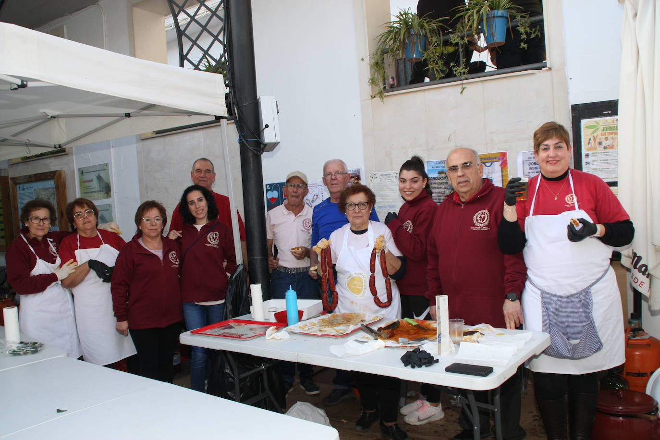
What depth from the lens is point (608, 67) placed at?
4113 millimetres

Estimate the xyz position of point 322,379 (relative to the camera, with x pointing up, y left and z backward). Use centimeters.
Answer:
(-161, 8, -488)

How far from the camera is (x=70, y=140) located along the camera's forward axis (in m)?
4.72

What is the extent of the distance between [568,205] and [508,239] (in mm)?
397

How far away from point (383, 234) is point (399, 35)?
258 cm

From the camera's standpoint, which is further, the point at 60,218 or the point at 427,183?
the point at 60,218

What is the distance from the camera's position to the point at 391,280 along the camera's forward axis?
11.5 feet

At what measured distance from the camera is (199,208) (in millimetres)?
4137

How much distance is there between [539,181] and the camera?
298 cm

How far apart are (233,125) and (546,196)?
4.28 meters

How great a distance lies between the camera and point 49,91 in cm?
359

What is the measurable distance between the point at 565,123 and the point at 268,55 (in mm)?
3601

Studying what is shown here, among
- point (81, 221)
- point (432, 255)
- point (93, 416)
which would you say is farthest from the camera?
point (81, 221)

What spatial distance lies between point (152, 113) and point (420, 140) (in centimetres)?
261

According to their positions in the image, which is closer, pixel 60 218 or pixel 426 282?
pixel 426 282

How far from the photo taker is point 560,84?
435 centimetres

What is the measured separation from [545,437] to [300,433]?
8.09ft

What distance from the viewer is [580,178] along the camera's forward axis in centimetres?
287

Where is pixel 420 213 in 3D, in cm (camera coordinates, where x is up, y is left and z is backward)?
(5, -69, -372)

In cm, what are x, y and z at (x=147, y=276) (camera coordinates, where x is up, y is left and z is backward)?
(-46, 148, -389)

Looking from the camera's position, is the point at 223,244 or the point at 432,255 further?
the point at 223,244

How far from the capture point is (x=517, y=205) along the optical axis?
9.75ft

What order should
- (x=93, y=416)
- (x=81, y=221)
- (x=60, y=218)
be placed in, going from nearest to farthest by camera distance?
1. (x=93, y=416)
2. (x=81, y=221)
3. (x=60, y=218)
